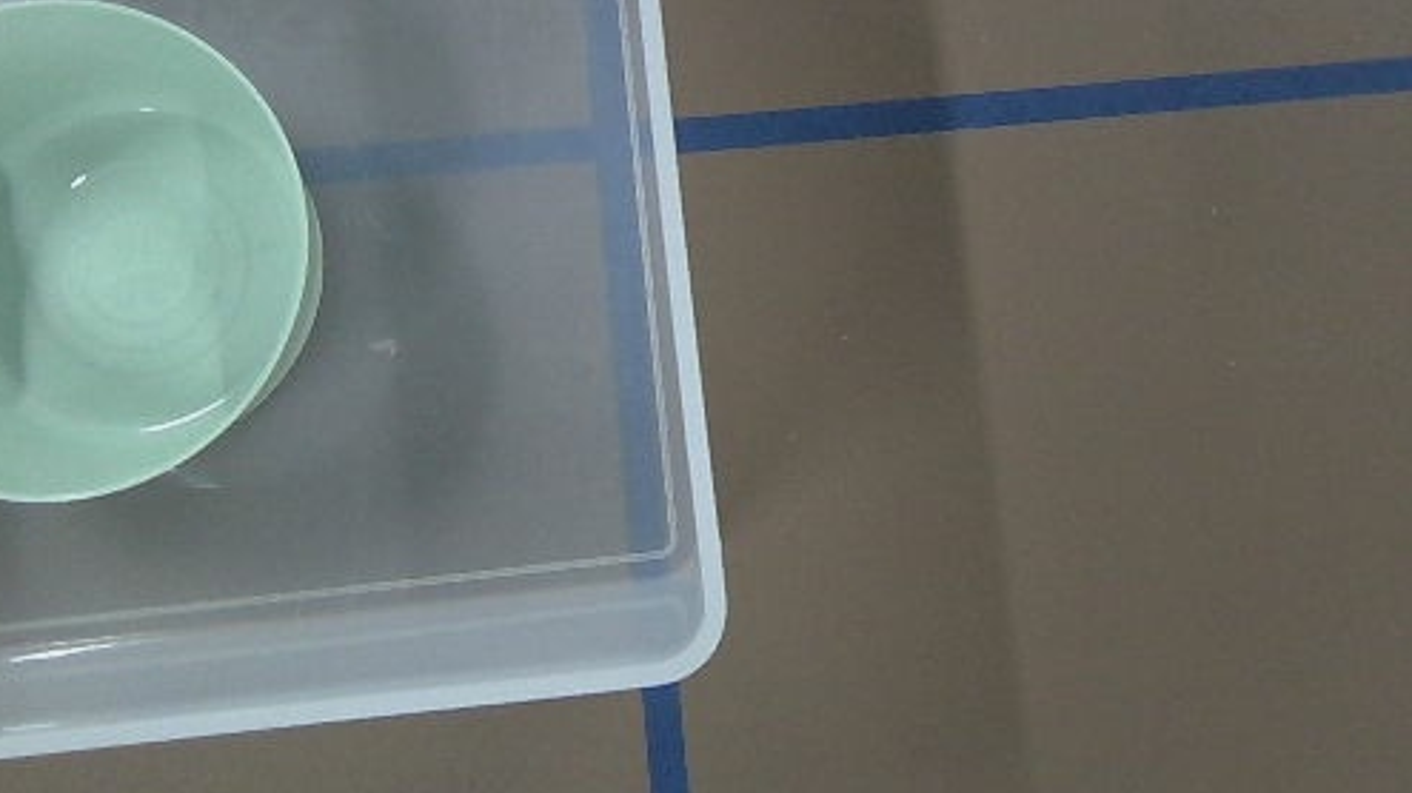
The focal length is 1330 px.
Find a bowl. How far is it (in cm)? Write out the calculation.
Location: (106, 289)
Edges: (128, 9), (128, 489)
Size in pixels = 489 - 9 = 480 px
True size ≈ 11.9 cm
Depth = focal length · true size / size in pixels = 1330 · 11.9 / 480 = 33.0 cm
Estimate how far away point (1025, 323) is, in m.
0.373
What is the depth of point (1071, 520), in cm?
36.9
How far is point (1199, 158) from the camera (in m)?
0.380
